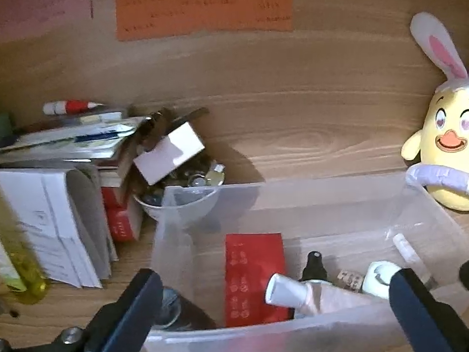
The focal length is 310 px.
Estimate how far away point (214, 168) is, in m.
0.344
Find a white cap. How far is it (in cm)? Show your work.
Pixel: (286, 292)
Edge pixels: (266, 286), (308, 300)
Apparent size = √((308 - 266)² + (300 - 286)²) = 44 px
Physical size ≈ 3.0 cm
Distance = focal length · physical size / apparent size = 310 · 3.0 / 44 = 21.1 cm
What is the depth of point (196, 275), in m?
0.289
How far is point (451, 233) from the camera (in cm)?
24.3
